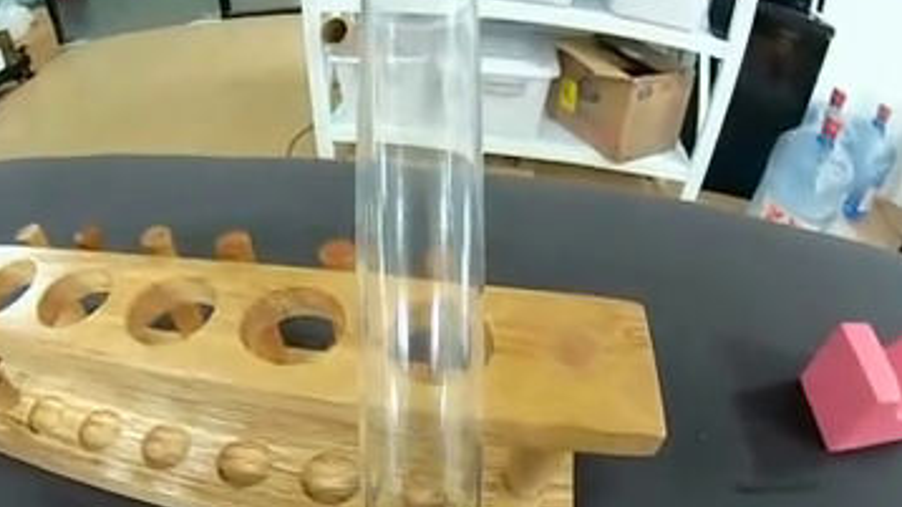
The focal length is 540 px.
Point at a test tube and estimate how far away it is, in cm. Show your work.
Location: (416, 243)
Edge pixels: (363, 415), (479, 412)
Size in the image = sqrt((479 - 363)^2 + (415 - 412)^2) = 116 px
Actual size ≈ 2.0 cm
Distance from the camera = focal length * actual size / size in the image = 540 * 2.0 / 116 = 9.3 cm
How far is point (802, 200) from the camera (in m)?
1.22
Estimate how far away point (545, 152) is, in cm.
144.5
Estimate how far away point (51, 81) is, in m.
2.37
